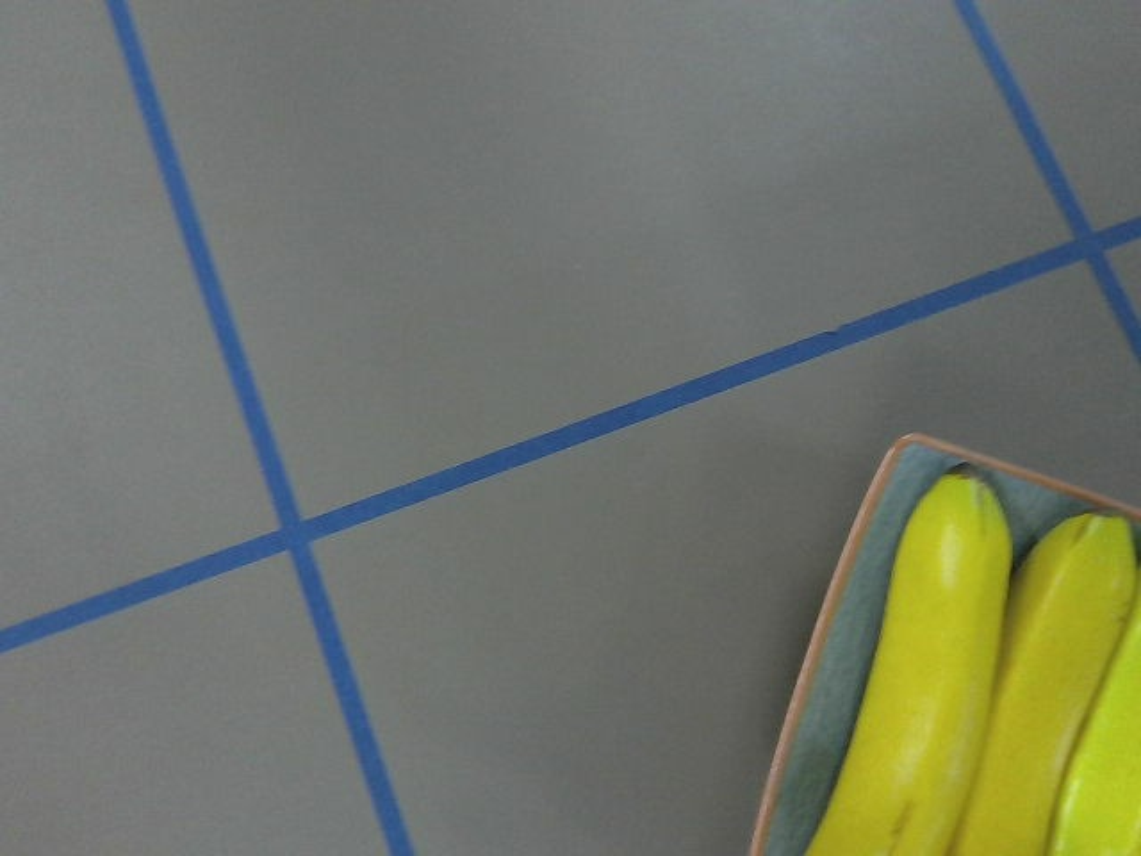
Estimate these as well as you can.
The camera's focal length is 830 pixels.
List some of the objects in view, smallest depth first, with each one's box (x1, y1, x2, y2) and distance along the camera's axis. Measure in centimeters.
yellow banana: [808, 467, 1011, 856], 29.9 cm
yellow banana: [1047, 597, 1141, 856], 30.4 cm
yellow banana: [950, 514, 1136, 856], 30.6 cm
cardboard box: [751, 435, 1141, 856], 31.6 cm

